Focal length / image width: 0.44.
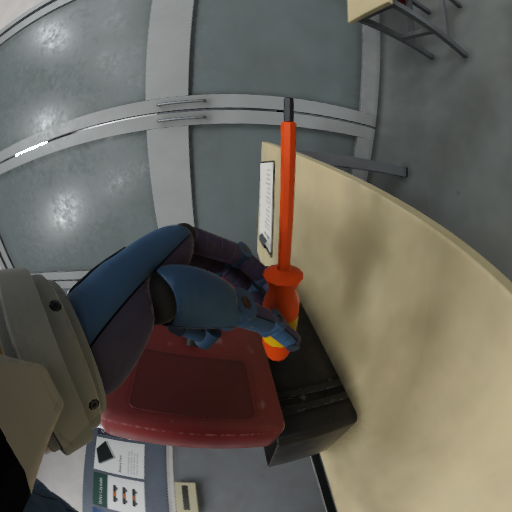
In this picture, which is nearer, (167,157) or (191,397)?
(191,397)

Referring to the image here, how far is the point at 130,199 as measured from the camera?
1051mm

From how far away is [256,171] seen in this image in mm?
1098

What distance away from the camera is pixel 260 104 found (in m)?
0.891

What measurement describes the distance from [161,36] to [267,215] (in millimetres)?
1016

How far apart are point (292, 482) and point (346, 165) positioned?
3.000 m

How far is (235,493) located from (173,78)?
11.411 ft

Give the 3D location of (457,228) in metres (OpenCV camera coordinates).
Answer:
(0.798, -0.109, 0.622)

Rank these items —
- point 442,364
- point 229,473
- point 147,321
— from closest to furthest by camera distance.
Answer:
1. point 147,321
2. point 442,364
3. point 229,473

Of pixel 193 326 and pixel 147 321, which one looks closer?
pixel 147 321

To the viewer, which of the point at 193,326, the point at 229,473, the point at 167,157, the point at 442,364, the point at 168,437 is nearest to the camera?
the point at 193,326

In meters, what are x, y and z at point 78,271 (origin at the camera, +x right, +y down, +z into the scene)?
(-1.221, 0.107, 1.191)

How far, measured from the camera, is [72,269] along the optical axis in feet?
3.920

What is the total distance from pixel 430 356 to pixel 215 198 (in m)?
1.138

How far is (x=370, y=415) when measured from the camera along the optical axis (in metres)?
0.212

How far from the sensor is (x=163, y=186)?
1035 millimetres

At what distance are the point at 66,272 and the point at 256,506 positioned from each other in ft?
9.526

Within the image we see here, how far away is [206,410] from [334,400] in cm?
18.7

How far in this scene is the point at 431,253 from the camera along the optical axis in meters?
0.147

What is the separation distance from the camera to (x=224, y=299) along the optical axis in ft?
0.340

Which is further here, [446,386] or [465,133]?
[465,133]

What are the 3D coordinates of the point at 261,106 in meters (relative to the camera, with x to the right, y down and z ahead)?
(0.026, -0.712, 0.897)

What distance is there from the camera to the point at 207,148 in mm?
992
